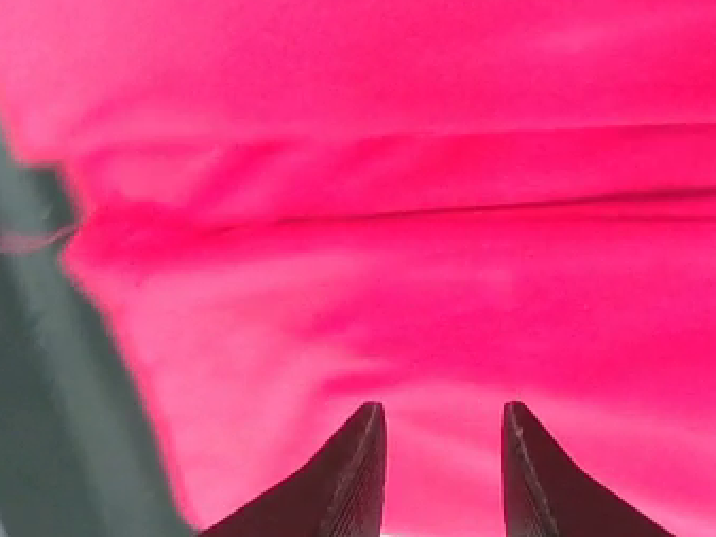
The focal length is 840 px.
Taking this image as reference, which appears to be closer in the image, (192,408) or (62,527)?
(192,408)

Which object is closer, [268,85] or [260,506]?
[260,506]

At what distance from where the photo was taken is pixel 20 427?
30.3cm

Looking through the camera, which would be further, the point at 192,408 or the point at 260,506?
the point at 192,408

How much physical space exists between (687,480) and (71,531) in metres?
0.23

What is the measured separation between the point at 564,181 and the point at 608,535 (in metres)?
0.11

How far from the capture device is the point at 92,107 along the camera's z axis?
223 mm

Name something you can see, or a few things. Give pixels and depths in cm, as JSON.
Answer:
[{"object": "shirt", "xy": [578, 47], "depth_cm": 16.8}]

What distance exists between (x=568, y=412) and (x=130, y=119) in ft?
0.44

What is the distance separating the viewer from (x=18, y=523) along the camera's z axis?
0.33m

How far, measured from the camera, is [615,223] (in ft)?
0.60

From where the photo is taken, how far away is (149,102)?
0.21 metres

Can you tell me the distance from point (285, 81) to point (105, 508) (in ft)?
0.60

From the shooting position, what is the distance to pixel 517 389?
0.696ft

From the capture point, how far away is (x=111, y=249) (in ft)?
0.79

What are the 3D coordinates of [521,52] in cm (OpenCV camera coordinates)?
(3.4, -4.5, 17.4)

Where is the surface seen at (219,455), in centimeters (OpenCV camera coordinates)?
(-4.3, 5.9, 26.4)

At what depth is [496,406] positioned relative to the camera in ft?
0.71
